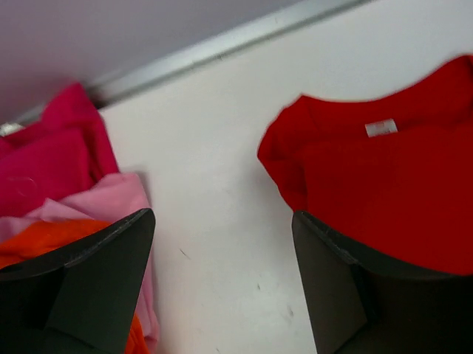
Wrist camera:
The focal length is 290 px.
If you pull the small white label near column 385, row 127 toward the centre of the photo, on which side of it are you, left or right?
Left.
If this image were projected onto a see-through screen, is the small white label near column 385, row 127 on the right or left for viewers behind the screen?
Left.
